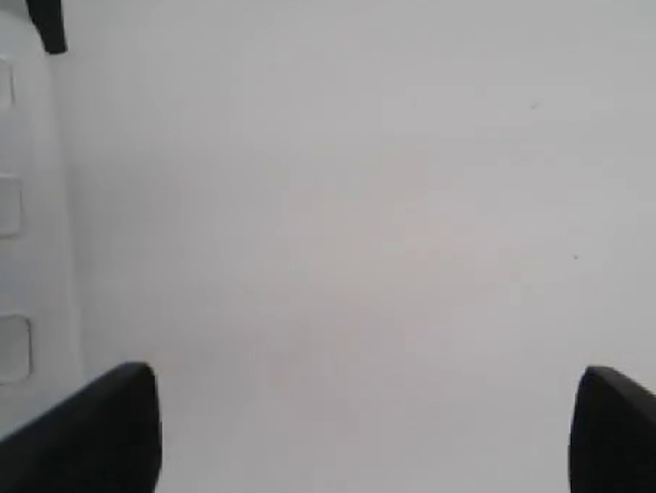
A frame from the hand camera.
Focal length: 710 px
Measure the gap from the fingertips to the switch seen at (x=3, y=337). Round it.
13 centimeters
